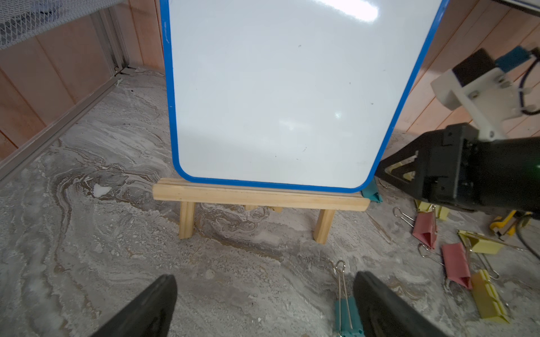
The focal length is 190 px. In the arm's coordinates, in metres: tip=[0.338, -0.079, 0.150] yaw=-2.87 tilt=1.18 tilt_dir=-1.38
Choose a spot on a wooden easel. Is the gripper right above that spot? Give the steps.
Wooden easel: pixel (256, 196)
Spot straight below the gripper: (239, 312)
Gap right in the picture ≈ 0.001 m
Gap up in the picture ≈ 0.080 m
Picture right, in the arm's axes = (cos(yaw), sin(yaw)) = (cos(-2.87), sin(-2.87)) = (-0.963, -0.268)
Picture up, in the arm's axes = (-sin(yaw), cos(yaw)) = (0.268, -0.963)
Move = gap right × picture right + gap up × picture up = 0.001 × (-0.963, -0.268) + 0.080 × (0.268, -0.963) = (0.020, -0.077) m
Target = tip + move = (0.338, -0.079) + (0.020, -0.077) = (0.358, -0.156) m
Distance to move = √(0.020² + (-0.077)²) = 0.080 m
Lined up (within 0.02 m)? 0.080 ≥ 0.02, so no
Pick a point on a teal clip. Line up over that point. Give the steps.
Teal clip: pixel (346, 316)
Spot straight below the gripper: (239, 312)
Gap right in the picture ≈ 0.109 m
Gap up in the picture ≈ -0.004 m
Picture right, in the arm's axes = (cos(yaw), sin(yaw)) = (cos(-2.87), sin(-2.87)) = (-0.963, -0.268)
Picture up, in the arm's axes = (-sin(yaw), cos(yaw)) = (0.268, -0.963)
Move = gap right × picture right + gap up × picture up = 0.109 × (-0.963, -0.268) + (-0.004) × (0.268, -0.963) = (-0.106, -0.025) m
Target = tip + move = (0.338, -0.079) + (-0.106, -0.025) = (0.232, -0.104) m
Distance to move = √((-0.106)² + (-0.025)²) = 0.109 m
Already lined up (within 0.02 m)? 0.109 ≥ 0.02, so no
